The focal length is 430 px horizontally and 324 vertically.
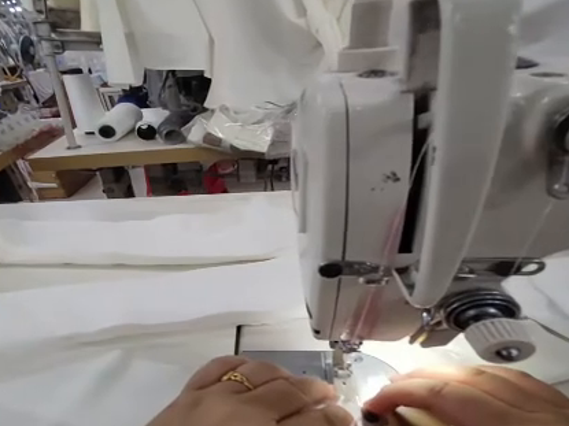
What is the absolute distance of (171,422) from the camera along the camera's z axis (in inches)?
6.74

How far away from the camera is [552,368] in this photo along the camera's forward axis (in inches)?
10.14

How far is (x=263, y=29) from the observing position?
0.823 m

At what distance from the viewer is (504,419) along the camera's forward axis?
0.603ft

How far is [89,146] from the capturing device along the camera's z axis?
0.898 metres

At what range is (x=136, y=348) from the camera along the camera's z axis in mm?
273
